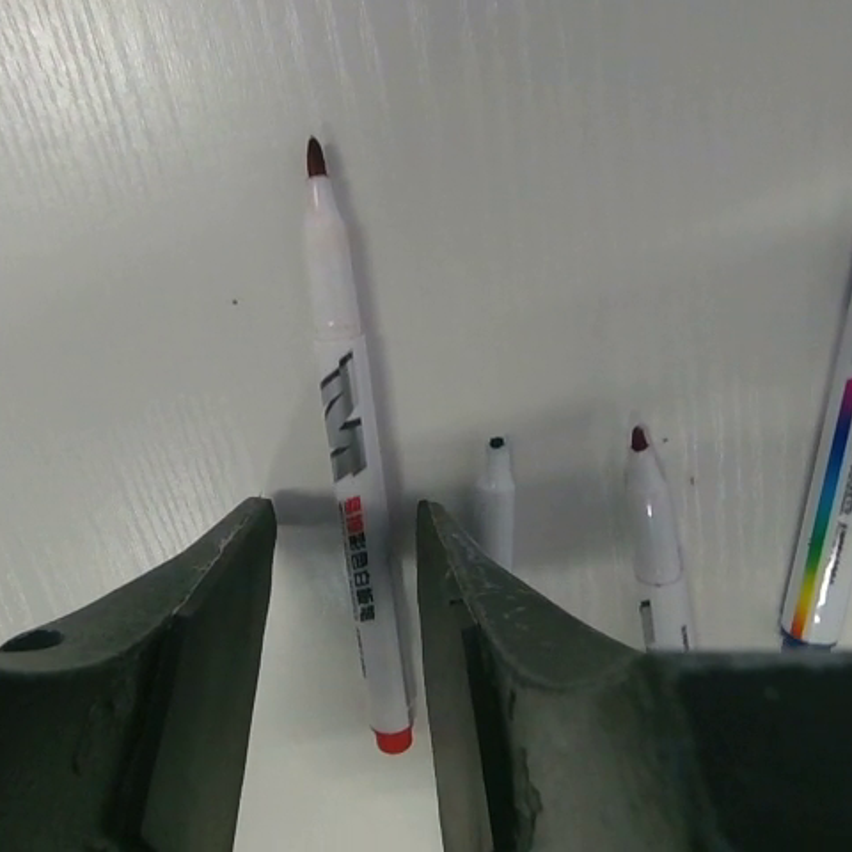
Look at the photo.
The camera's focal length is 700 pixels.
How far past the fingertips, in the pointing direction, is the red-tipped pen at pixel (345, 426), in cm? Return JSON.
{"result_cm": 0.8}
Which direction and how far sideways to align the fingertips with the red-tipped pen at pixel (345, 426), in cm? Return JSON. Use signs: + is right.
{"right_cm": -0.7}
